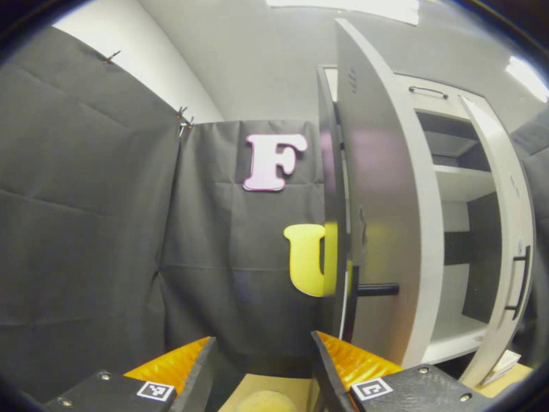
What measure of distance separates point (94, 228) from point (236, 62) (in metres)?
2.320

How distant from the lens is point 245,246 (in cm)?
99.0

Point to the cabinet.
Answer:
[460,249]

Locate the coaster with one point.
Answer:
(264, 410)

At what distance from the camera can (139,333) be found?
674mm

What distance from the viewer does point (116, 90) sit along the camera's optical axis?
0.719 meters

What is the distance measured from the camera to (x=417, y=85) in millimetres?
430

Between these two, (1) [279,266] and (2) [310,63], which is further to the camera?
(2) [310,63]

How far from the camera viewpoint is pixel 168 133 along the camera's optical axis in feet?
3.761

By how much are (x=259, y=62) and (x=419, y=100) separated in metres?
2.182

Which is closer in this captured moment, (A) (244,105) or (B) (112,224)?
(B) (112,224)

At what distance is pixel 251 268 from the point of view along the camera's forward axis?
0.944 meters

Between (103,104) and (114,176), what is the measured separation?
1.284 ft

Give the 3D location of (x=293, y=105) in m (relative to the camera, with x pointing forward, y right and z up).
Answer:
(2.772, 0.270, 1.581)

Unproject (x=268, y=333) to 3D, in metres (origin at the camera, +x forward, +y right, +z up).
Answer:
(0.828, -0.021, -0.636)

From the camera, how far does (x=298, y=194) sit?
3.579 feet

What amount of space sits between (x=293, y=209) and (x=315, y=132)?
618 mm

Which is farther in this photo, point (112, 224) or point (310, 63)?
point (310, 63)

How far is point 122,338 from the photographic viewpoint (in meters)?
0.579
